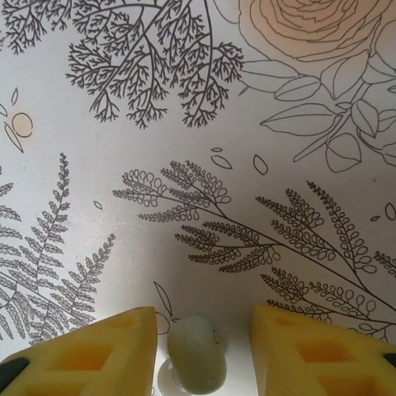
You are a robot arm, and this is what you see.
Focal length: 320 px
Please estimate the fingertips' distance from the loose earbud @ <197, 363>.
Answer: 1.1 centimeters.
